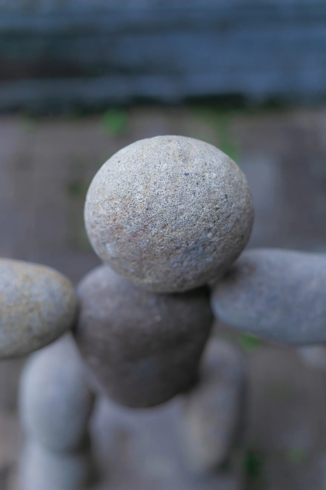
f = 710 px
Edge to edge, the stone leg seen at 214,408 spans 5.0 cm.
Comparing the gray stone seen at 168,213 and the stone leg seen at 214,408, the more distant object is the stone leg.
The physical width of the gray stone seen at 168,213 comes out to 9.1 cm.
